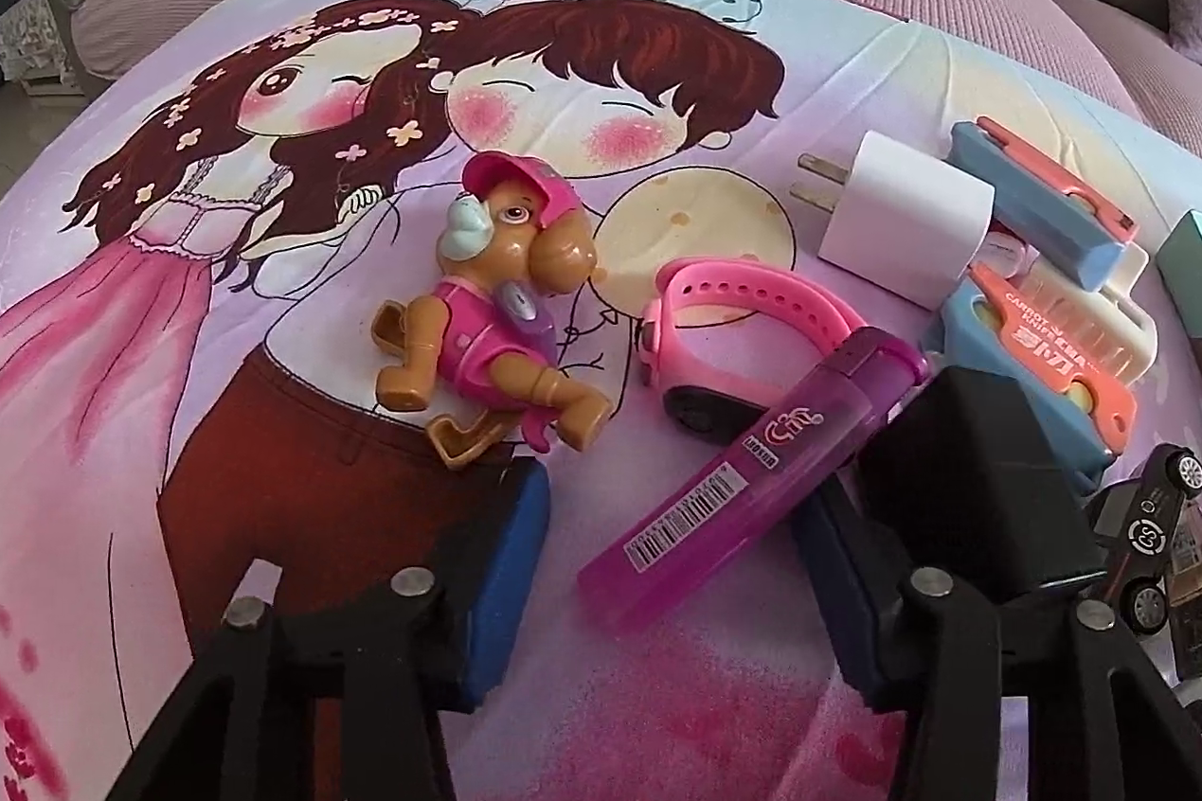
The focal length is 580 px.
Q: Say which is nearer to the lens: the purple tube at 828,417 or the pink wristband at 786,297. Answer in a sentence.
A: Between the purple tube at 828,417 and the pink wristband at 786,297, the one that comes first in depth is the purple tube.
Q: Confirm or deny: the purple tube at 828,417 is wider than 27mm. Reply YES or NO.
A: NO
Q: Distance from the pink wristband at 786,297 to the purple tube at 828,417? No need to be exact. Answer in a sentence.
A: The purple tube at 828,417 and the pink wristband at 786,297 sit about 6cm from each other.
